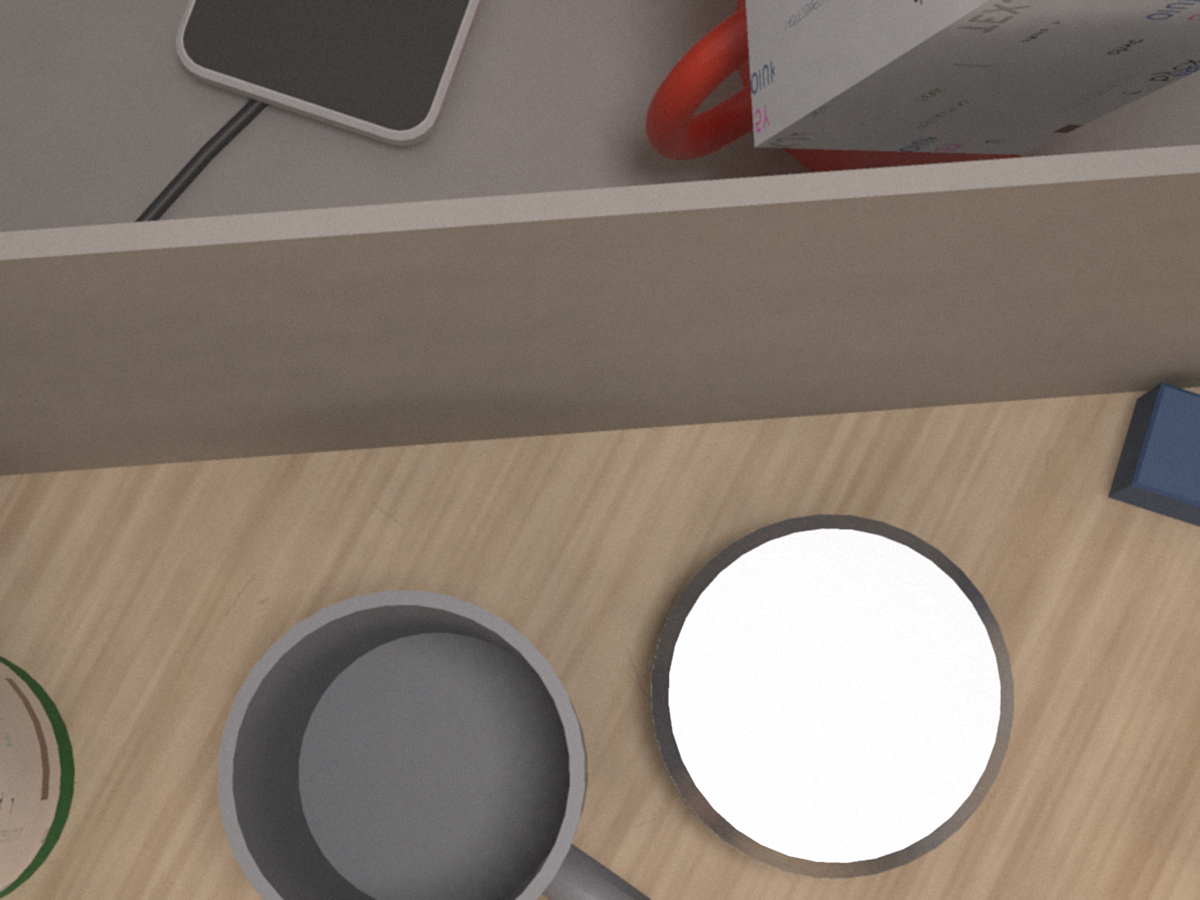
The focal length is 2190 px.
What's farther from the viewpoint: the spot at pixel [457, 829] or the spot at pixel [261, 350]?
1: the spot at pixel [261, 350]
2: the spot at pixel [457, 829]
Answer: 2: the spot at pixel [457, 829]
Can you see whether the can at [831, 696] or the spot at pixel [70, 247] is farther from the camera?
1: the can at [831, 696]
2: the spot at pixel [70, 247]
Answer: 1: the can at [831, 696]
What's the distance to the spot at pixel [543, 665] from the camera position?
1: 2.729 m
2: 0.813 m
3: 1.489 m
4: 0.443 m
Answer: 4: 0.443 m
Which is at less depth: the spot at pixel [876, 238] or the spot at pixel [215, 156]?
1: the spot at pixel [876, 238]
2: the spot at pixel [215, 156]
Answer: 1: the spot at pixel [876, 238]
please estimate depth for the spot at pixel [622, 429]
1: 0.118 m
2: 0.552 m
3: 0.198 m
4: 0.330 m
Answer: 2: 0.552 m
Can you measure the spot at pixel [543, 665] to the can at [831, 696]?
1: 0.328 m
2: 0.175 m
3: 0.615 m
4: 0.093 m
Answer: 4: 0.093 m
